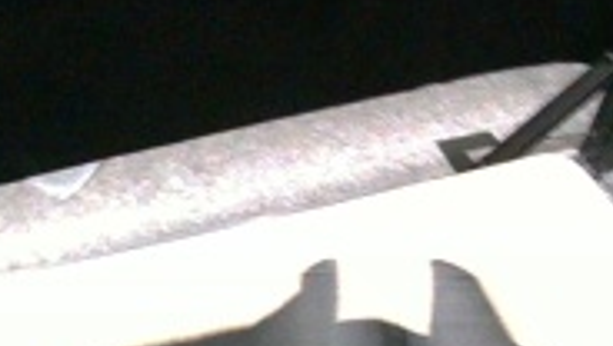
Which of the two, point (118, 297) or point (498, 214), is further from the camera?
point (498, 214)

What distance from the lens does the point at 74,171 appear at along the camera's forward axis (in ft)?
4.430

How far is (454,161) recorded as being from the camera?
55.24 inches

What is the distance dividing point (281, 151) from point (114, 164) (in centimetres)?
31.4

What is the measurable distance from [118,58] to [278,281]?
0.727m

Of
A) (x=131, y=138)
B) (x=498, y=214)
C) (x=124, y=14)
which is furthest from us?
(x=131, y=138)

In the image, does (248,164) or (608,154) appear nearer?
(248,164)

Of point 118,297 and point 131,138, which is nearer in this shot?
point 118,297

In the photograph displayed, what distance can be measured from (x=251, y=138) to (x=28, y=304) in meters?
0.969

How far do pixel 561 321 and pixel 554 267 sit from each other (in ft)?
0.155

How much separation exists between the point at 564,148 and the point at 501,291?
112.3 cm

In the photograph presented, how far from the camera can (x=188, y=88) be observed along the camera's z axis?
3.991 feet

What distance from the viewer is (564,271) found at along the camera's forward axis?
51.6 centimetres

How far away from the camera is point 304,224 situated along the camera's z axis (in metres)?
0.537

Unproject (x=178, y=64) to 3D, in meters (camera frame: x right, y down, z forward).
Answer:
(-0.203, -0.168, 1.179)

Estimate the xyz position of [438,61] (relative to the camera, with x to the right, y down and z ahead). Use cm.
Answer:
(24.5, -20.3, 137.6)

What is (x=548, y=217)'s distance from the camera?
553 millimetres

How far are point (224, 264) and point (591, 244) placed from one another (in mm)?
271

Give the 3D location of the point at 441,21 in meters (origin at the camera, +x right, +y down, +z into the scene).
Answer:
(0.238, -0.263, 1.313)

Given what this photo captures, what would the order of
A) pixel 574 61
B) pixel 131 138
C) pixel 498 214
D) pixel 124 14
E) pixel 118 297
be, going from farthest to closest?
pixel 574 61 → pixel 131 138 → pixel 124 14 → pixel 498 214 → pixel 118 297

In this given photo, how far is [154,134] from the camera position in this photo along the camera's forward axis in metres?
1.258

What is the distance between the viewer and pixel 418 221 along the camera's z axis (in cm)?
54.5

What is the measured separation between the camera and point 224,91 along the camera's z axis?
1.247 metres
